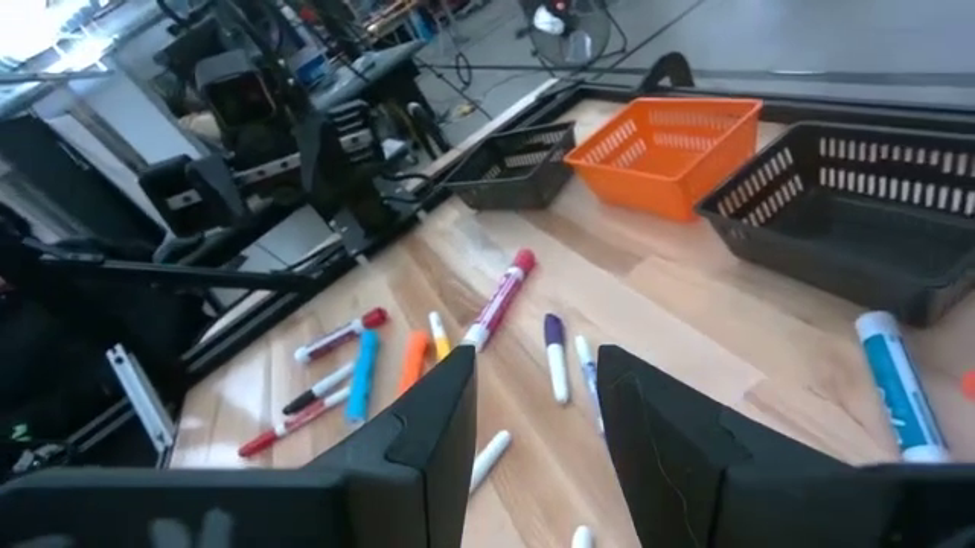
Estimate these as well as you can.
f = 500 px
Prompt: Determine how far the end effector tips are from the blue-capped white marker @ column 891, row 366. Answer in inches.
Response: 9.4 inches

